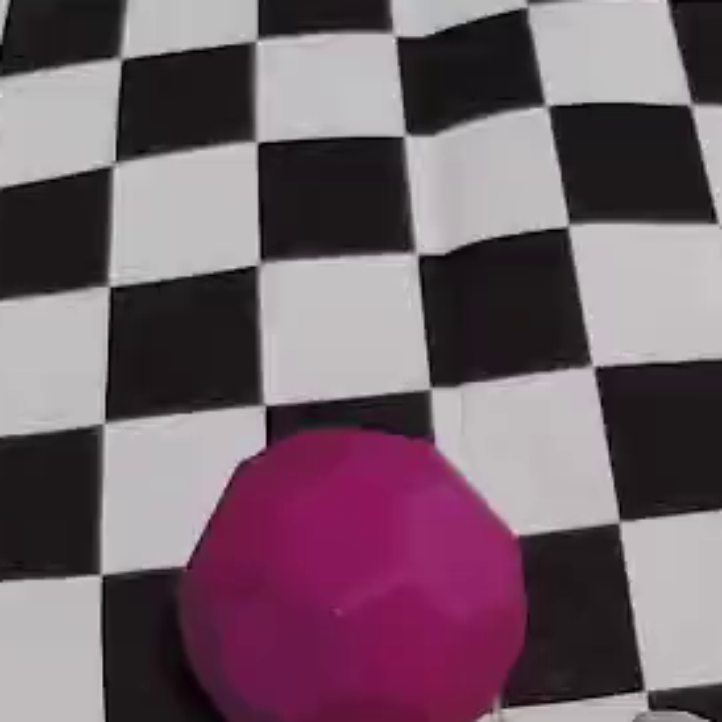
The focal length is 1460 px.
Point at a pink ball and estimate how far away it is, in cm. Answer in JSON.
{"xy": [354, 594], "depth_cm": 12.7}
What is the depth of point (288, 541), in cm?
12.9
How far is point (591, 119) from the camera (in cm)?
18.7
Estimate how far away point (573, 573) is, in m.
0.162
